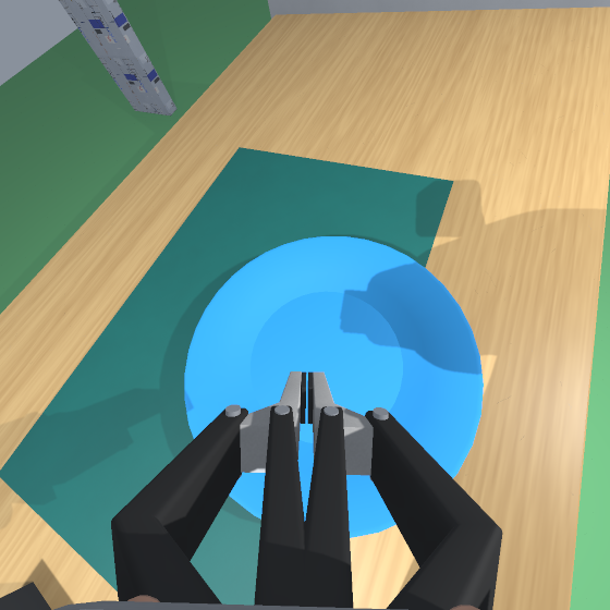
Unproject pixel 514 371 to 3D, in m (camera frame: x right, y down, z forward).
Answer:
(0.153, 0.049, 0.191)

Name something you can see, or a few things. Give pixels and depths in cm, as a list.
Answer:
- plate (349, 337): 21.6 cm

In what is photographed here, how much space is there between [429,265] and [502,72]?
0.306m

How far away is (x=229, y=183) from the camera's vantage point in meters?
0.327

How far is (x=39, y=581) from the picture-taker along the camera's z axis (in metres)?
0.186

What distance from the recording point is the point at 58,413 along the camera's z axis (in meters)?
0.236

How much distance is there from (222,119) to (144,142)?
6.521 feet

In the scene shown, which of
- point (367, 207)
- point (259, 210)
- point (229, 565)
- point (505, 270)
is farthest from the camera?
point (259, 210)

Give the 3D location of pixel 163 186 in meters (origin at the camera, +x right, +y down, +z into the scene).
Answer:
(-0.188, -0.157, 0.349)

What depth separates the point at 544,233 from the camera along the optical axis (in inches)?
9.12

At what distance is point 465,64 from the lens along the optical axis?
350mm

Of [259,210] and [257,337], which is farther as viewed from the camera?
[259,210]

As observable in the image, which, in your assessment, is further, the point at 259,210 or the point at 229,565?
the point at 259,210

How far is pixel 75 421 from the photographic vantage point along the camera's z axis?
0.230 m

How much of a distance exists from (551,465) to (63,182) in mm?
2640

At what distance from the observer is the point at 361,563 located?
0.162 m

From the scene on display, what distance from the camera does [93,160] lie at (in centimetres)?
186.8

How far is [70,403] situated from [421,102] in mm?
509
